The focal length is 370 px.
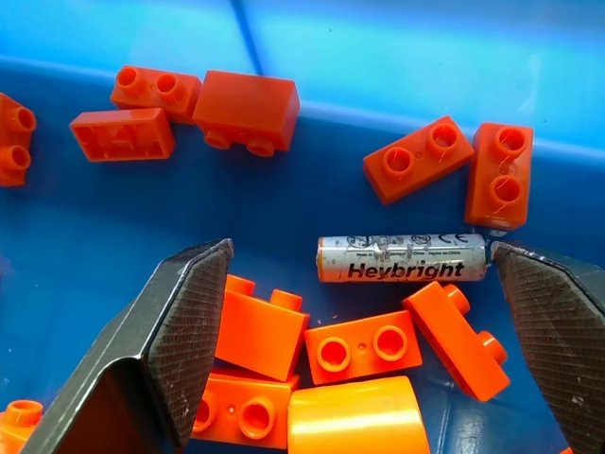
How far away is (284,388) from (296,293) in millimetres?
32

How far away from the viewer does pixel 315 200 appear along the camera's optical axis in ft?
0.446

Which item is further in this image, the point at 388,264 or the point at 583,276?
the point at 388,264

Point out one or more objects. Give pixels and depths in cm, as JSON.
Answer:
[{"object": "silver battery", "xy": [403, 257], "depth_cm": 11.6}]

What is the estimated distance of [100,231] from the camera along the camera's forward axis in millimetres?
142

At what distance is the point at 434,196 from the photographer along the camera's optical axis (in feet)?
0.437

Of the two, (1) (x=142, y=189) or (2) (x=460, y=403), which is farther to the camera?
(1) (x=142, y=189)

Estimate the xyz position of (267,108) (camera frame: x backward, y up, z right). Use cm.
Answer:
(-12.7, 4.0, -1.1)

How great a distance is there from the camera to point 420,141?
0.125 meters

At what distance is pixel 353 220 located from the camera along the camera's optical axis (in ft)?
0.439

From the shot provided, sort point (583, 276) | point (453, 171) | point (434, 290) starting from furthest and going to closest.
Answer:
point (453, 171), point (434, 290), point (583, 276)

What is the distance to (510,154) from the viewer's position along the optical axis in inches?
4.65

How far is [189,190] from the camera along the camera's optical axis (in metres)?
0.142

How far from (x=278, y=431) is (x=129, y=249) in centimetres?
8.3

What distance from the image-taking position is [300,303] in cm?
12.2

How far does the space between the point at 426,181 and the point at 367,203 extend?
0.85 inches

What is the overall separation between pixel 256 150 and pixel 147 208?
4.7 cm

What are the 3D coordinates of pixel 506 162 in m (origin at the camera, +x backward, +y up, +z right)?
(-0.121, 0.021, 0.068)
